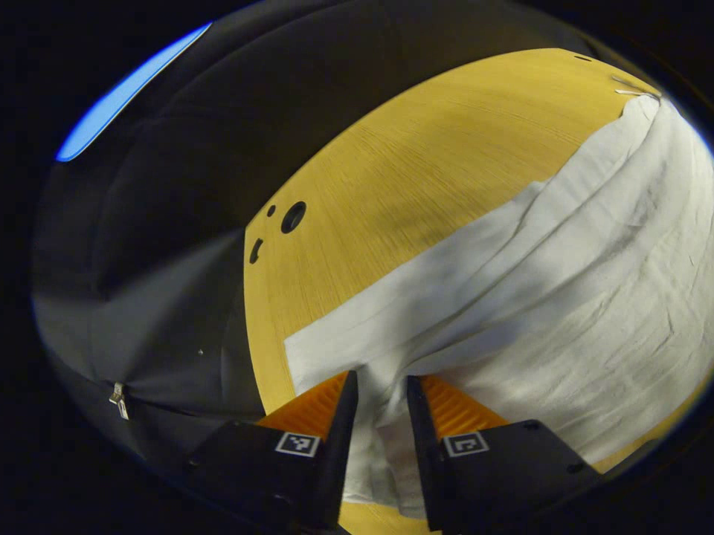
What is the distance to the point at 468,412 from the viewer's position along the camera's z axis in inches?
3.16

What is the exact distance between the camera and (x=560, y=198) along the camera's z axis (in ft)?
0.367

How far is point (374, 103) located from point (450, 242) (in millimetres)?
402

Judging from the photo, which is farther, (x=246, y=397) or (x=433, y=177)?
(x=246, y=397)

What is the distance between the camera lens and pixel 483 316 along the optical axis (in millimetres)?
121

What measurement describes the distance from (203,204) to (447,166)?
1.450 ft

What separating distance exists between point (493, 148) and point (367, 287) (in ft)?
0.645

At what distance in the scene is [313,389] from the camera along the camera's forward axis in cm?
12.0

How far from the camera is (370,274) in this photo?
208 millimetres

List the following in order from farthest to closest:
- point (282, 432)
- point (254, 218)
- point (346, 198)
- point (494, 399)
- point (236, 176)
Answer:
point (254, 218)
point (236, 176)
point (346, 198)
point (494, 399)
point (282, 432)

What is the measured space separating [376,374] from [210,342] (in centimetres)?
48.8

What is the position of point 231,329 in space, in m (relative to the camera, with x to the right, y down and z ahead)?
(-0.298, 0.161, 0.488)

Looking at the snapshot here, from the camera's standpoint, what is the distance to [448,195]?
0.191 meters

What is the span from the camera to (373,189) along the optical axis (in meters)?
0.262

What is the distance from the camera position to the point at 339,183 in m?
0.314

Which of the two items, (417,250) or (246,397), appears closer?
(417,250)

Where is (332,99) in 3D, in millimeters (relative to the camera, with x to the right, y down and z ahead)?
(-56, -340, 323)

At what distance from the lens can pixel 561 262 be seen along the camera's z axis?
9.9 centimetres

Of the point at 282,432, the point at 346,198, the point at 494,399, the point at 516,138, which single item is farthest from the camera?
the point at 346,198

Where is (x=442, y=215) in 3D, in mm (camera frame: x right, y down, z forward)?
(71, -51, 187)

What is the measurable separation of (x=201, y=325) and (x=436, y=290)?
52.5 centimetres

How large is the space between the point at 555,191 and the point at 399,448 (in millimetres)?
227

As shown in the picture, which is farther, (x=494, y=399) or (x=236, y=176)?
(x=236, y=176)
